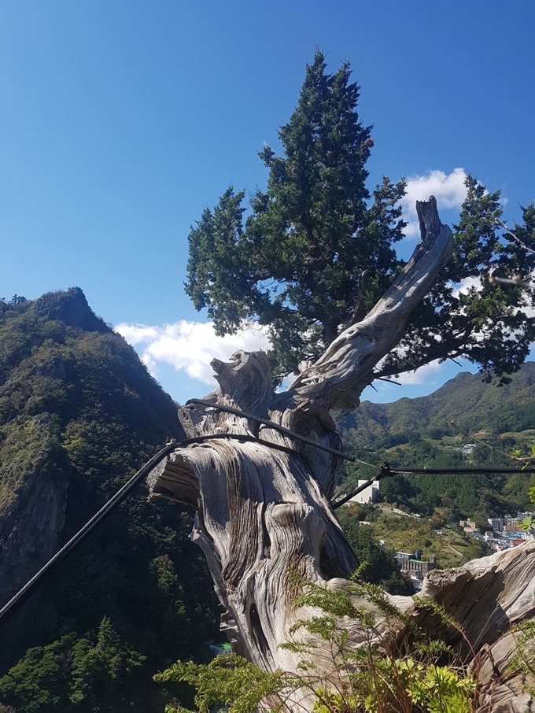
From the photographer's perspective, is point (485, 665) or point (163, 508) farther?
point (163, 508)

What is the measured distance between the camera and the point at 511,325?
653cm

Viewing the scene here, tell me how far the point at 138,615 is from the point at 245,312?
3146 cm

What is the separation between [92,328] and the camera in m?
71.6

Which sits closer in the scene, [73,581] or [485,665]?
[485,665]

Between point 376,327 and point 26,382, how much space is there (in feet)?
170

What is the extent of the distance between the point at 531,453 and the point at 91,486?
42968mm

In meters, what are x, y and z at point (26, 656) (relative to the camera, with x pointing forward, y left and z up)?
(25.70, 12.66, -15.76)

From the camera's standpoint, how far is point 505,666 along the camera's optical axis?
1383 mm

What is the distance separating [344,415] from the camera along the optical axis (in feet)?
16.4

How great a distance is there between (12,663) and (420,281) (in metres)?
31.1

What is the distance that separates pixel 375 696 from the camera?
4.26 ft

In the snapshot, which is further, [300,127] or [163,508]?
[163,508]

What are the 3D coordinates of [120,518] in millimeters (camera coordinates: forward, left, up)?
(37625, 11279, -12428)

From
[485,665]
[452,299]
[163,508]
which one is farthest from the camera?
[163,508]

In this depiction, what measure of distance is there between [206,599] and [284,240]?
1285 inches

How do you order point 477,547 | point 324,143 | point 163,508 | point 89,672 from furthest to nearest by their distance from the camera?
point 163,508
point 477,547
point 89,672
point 324,143

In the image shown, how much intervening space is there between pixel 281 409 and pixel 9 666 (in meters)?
30.5

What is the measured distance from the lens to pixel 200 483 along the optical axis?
9.26ft

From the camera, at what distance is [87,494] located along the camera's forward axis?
3997 centimetres

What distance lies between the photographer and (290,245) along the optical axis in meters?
6.85

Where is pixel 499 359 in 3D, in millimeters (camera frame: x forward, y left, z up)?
(6715, -3179, -38)

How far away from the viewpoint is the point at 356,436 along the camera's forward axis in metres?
70.9
